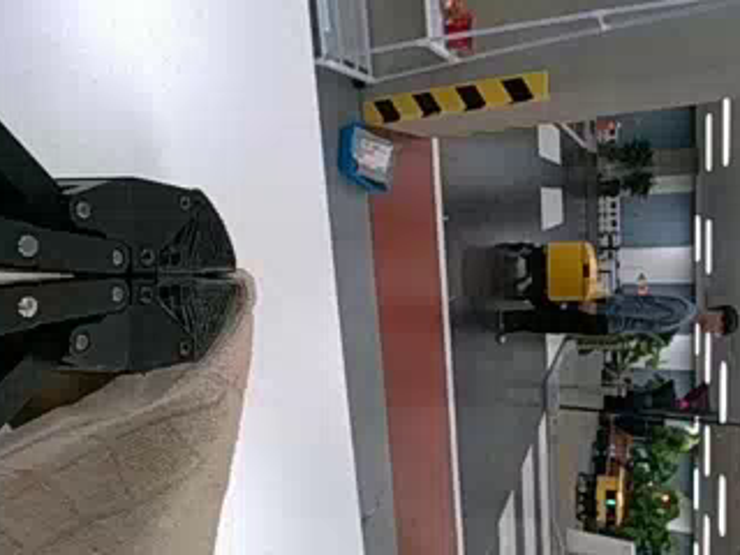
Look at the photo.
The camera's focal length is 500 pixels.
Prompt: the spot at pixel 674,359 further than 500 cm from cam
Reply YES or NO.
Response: YES.

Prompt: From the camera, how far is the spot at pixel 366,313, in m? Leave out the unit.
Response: 2.247

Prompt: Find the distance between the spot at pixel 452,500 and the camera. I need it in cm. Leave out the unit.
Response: 323.6

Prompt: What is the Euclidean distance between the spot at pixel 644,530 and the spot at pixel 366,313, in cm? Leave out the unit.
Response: 940.4

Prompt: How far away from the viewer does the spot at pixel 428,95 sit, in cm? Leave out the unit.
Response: 205.9

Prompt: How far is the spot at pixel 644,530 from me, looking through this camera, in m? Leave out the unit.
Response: 8.802

